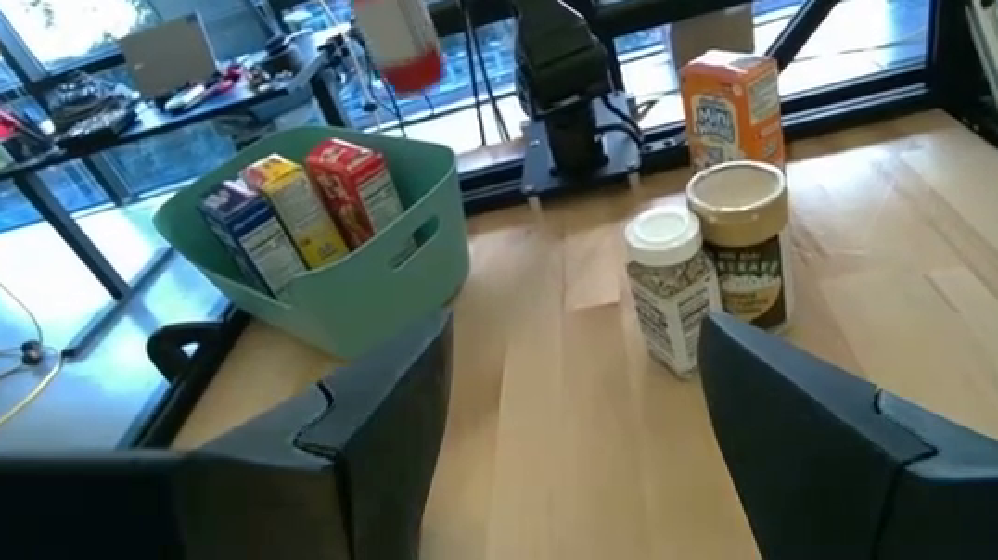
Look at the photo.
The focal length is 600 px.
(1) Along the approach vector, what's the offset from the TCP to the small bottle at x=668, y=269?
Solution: 9.0 inches
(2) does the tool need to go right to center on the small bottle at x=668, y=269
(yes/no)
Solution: yes
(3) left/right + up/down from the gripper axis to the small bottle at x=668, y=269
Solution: right 3.0 inches; down 3.4 inches
